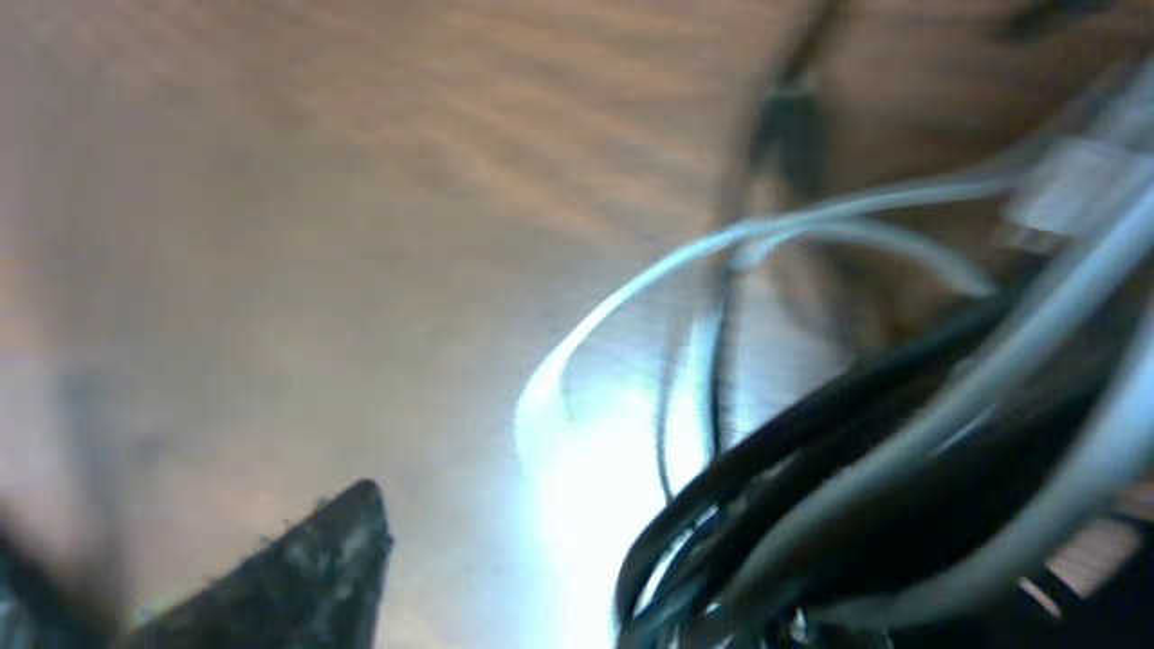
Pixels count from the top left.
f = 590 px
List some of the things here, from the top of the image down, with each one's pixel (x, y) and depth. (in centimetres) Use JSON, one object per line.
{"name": "black cable", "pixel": [787, 119], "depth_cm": 15.6}
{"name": "white cable", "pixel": [947, 264], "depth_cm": 14.2}
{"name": "black cable", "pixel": [675, 332], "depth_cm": 17.8}
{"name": "white cable", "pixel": [536, 406], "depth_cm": 20.6}

